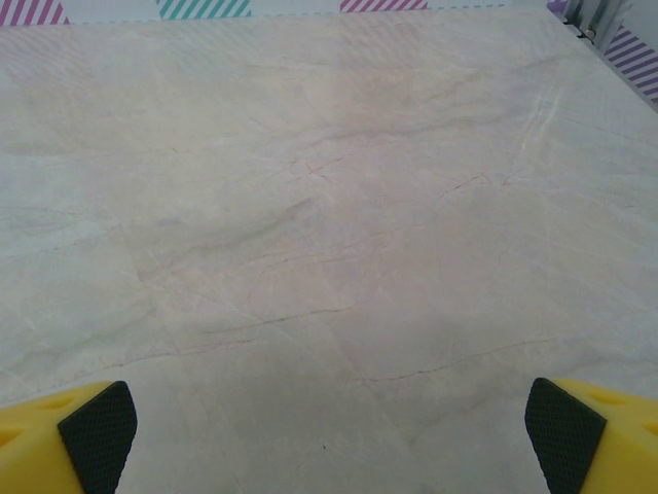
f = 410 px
Report the depth value at pixel column 94, row 273. Tell me briefly.
Answer: 0.193m, roughly.
Estimate the distance that separates pixel column 146, row 247 and pixel column 94, row 273. Tell me briefly.
Answer: Best guess: 0.026m.
Is the gap between the camera and pixel column 287, row 472 smaller than 0.24m?
Answer: Yes
Which is the far one, pixel column 552, row 92 or pixel column 444, row 408? Tell me briefly.
Answer: Pixel column 552, row 92, by depth.
